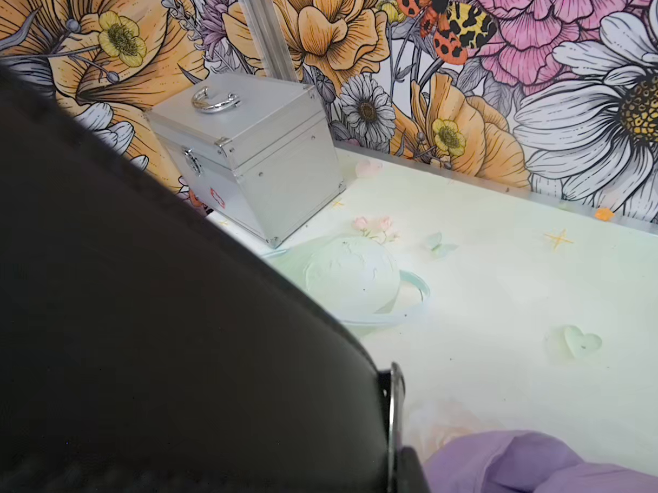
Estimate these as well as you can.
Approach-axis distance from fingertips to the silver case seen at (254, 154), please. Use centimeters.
~39.8 cm
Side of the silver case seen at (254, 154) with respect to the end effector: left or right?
left
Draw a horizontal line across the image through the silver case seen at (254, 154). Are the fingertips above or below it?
below
